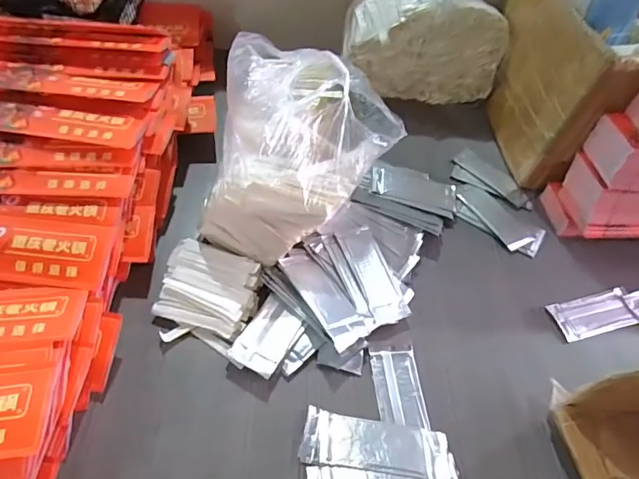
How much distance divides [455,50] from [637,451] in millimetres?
585

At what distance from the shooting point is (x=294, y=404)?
1.469ft

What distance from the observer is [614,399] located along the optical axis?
0.437 meters

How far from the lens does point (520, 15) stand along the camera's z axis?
0.693 m

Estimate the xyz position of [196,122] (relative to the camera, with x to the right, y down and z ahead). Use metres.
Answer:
(-0.175, -0.165, 0.630)

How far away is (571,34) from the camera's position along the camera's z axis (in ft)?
1.901

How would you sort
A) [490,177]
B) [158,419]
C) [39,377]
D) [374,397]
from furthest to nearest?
1. [490,177]
2. [374,397]
3. [158,419]
4. [39,377]

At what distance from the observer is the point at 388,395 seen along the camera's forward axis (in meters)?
0.470

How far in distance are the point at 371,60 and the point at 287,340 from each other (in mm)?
505

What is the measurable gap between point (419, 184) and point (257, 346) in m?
0.334

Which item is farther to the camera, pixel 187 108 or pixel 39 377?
pixel 187 108

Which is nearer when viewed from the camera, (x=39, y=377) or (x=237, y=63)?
(x=39, y=377)

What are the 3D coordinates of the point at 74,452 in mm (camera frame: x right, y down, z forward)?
(-220, 191, 394)

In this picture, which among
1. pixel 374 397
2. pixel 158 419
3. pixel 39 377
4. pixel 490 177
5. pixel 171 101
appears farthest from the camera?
pixel 490 177

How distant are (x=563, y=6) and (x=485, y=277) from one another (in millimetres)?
358

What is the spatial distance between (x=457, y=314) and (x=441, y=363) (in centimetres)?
7.1

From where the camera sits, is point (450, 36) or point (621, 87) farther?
point (450, 36)

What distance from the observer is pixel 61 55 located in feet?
1.826

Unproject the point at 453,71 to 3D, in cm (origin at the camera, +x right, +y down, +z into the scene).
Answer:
(21.6, -27.3, 75.2)

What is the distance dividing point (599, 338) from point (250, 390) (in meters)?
0.410

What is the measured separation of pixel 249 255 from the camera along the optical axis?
51.3 cm

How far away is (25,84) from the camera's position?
51.0 centimetres

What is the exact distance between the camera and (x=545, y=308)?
565mm
